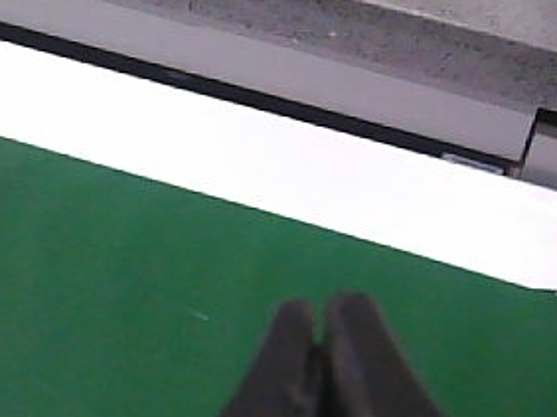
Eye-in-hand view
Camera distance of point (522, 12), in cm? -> 54.0 centimetres
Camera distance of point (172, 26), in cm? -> 57.4 centimetres
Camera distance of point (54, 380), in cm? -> 33.1 centimetres
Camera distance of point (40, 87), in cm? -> 57.7 centimetres
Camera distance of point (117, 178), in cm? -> 41.3 centimetres
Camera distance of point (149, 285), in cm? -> 36.9 centimetres
